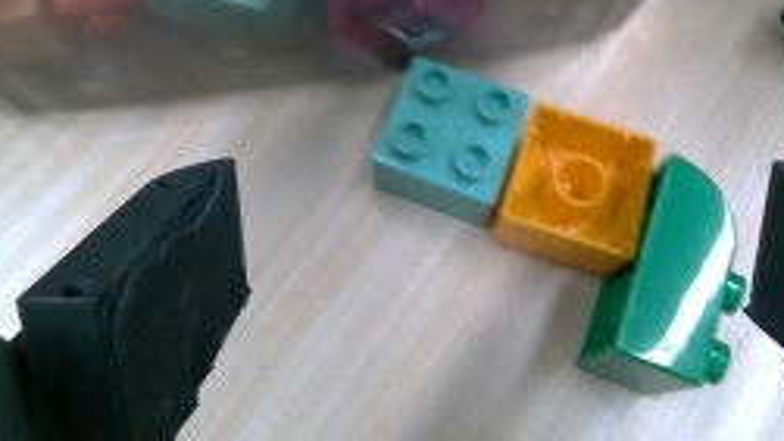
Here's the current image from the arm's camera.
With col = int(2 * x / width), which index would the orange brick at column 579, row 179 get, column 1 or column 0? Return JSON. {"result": "column 1"}
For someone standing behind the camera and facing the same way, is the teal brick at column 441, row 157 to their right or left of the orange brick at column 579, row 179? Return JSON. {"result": "left"}
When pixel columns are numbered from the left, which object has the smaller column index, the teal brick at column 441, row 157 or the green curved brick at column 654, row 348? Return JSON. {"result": "the teal brick"}
